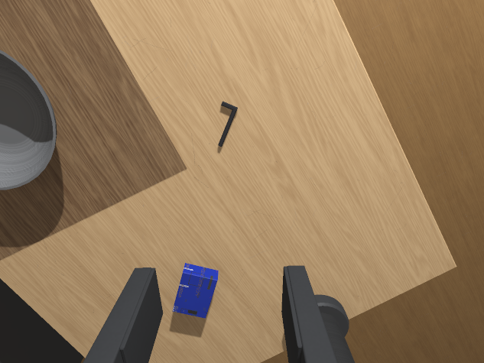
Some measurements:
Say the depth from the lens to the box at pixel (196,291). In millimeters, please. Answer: 427
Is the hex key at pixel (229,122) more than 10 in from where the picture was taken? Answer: yes
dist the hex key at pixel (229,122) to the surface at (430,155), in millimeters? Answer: 1001
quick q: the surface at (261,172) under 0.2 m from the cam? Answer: no
